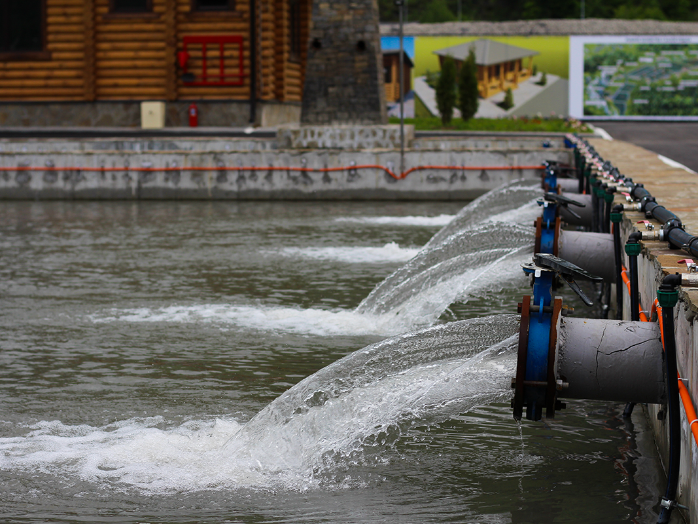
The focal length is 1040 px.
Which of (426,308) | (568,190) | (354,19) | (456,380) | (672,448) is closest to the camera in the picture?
(672,448)

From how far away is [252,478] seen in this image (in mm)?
5358

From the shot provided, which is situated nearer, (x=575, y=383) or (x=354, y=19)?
(x=575, y=383)

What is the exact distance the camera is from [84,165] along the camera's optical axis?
2298cm

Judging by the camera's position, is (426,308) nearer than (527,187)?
Yes

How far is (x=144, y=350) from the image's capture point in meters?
8.38

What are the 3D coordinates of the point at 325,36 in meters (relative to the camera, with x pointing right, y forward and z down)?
(-0.56, 24.49, -5.31)

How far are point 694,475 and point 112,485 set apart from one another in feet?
9.25

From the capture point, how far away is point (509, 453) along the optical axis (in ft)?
18.7

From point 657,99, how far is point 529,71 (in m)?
5.38

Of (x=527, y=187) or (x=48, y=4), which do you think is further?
(x=48, y=4)

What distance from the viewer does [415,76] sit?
43298 millimetres

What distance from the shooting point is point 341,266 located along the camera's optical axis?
13.0 m

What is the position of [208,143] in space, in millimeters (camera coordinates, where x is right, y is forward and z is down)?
(-3544, 26191, -2992)

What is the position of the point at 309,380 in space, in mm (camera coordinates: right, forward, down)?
(-234, 6099, 697)

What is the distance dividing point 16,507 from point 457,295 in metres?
4.64

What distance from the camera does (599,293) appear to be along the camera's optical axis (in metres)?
10.4

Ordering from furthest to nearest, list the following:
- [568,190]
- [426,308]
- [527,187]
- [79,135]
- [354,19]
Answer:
[79,135] → [354,19] → [527,187] → [568,190] → [426,308]

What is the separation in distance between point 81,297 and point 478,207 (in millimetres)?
6613

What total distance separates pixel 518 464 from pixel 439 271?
418cm

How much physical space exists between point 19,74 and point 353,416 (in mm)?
31692

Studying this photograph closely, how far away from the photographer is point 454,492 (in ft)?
16.9

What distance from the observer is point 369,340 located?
8.50 meters
